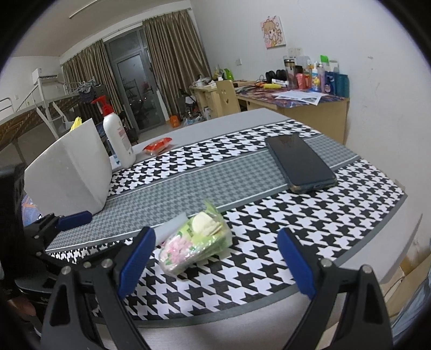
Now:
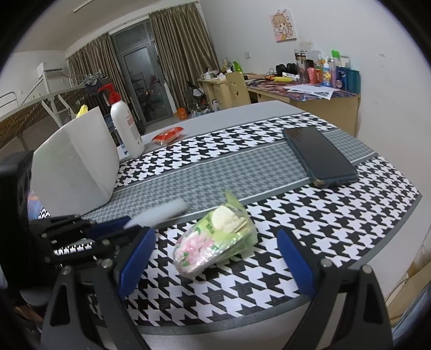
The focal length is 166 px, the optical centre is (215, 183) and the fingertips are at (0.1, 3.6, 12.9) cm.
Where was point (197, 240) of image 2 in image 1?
[179, 242]
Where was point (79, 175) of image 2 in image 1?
[74, 185]
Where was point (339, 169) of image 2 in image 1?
[317, 175]
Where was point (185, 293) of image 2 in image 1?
[169, 290]
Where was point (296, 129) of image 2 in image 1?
[279, 137]
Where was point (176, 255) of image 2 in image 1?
[161, 257]
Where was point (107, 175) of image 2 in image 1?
[100, 185]
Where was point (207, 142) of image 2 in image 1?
[194, 151]
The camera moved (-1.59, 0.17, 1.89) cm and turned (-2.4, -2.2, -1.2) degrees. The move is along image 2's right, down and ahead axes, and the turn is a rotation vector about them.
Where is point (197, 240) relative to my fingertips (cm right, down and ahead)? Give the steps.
In image 1: (179, 242)
Lens distortion: too large to triangulate
Depth by eye ≈ 14.3 cm
Right of the camera ≈ -1.6 cm
Down from the camera ≈ 5.1 cm
Offset = (right, down, depth) − fingertips = (-1.6, 5.1, 14.3) − (0.1, 3.6, 12.9) = (-1.7, 1.5, 1.4) cm
Between the fingers? maybe
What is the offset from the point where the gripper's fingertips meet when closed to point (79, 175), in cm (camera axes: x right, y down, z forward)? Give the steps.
In image 1: (74, 185)
Lens distortion: too large to triangulate
Depth by eye ≈ 20.3 cm
Right of the camera ≈ -22.6 cm
Down from the camera ≈ -1.4 cm
Offset = (right, down, depth) − fingertips = (-22.6, -1.4, 20.3) − (0.1, 3.6, 12.9) = (-22.7, -5.0, 7.4) cm
Between the fingers? no
